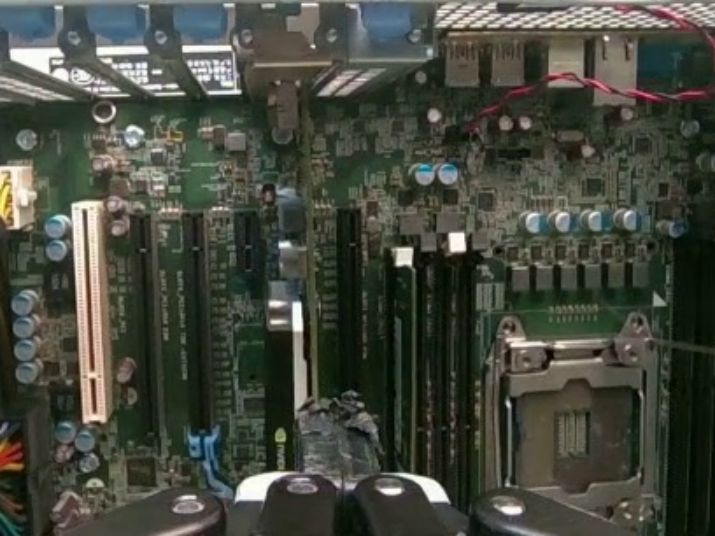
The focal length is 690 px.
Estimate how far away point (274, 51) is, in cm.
16.5
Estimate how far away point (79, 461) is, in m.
0.280
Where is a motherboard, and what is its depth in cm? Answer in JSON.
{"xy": [412, 274], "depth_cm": 25.1}
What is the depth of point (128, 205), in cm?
27.2
